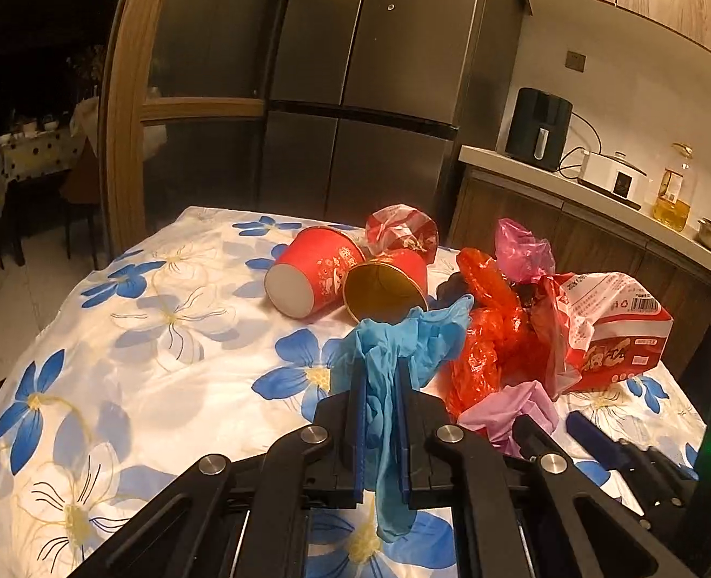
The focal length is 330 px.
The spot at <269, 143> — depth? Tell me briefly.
Its depth is about 114.6 cm.
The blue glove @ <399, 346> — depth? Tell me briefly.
Looks like 12.6 cm.
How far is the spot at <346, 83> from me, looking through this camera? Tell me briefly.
The spot at <346, 83> sits about 89.2 cm away.
